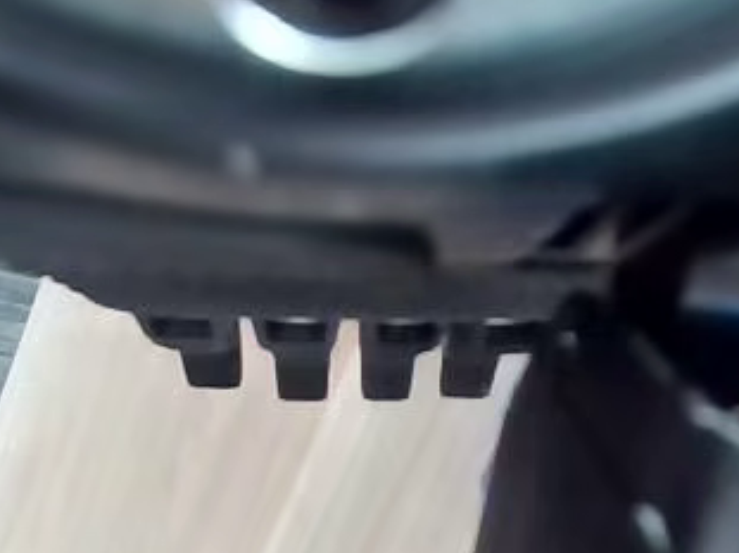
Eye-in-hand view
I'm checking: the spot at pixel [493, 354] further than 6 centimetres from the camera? Yes.
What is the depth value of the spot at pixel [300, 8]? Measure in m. Its depth is about 0.047 metres.
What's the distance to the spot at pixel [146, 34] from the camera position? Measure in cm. That's 4.4 centimetres.
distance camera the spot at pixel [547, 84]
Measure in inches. Depth: 1.8 inches.
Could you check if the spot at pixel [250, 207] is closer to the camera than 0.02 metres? No.
